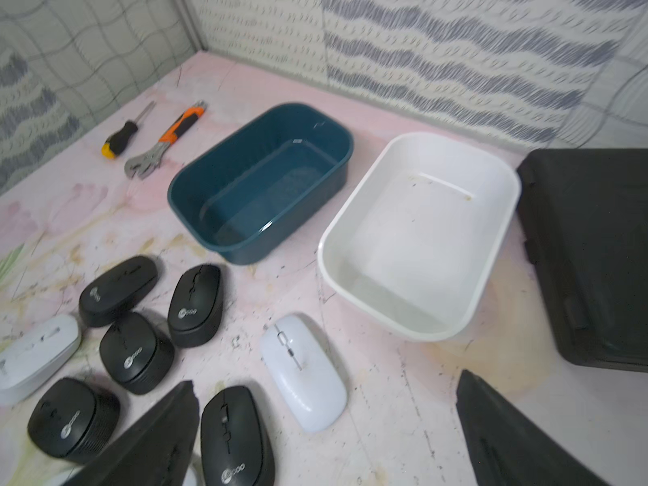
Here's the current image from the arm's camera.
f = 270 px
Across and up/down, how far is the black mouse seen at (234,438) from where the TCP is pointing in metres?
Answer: 0.085m to the left, then 0.180m down.
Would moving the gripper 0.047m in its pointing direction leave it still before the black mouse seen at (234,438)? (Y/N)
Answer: Y.
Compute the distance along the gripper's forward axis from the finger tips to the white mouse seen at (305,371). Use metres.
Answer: 0.127m.
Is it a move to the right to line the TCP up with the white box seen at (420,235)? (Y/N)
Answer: Y.
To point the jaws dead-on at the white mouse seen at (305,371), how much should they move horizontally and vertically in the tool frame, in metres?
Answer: 0.022m to the left, then 0.147m down.
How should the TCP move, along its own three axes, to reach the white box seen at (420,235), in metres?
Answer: 0.123m to the right, then 0.070m down, then 0.260m forward.
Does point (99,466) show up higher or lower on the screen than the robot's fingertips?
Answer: Lower.
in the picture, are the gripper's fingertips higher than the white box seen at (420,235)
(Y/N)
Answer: N.
